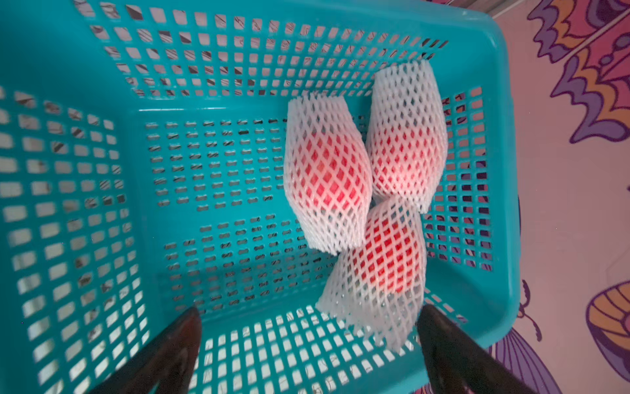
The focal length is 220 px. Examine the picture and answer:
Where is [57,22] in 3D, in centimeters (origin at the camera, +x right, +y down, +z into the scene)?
(-12.6, -7.9, 11.0)

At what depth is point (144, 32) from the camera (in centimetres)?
12.7

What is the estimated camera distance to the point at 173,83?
169 millimetres

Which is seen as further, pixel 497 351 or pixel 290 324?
pixel 497 351

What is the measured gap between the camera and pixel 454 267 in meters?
0.242

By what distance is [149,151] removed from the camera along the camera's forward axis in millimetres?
190

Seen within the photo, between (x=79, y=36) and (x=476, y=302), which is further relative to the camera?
(x=476, y=302)

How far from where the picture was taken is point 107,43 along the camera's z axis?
0.418 ft

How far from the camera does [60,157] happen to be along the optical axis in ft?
0.412

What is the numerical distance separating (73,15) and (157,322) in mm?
203

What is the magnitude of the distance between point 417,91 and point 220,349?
269mm

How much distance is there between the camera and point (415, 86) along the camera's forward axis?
0.196m

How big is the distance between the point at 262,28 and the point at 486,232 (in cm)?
25.5

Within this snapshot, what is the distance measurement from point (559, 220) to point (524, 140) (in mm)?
81

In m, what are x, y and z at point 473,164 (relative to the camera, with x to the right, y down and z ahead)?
(0.161, -0.026, 0.217)

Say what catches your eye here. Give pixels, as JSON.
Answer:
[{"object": "white foam-mesh net", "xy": [327, 170]}]

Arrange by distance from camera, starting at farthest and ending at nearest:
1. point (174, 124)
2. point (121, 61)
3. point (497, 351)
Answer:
point (497, 351), point (174, 124), point (121, 61)

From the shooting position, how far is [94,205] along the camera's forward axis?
14.4cm
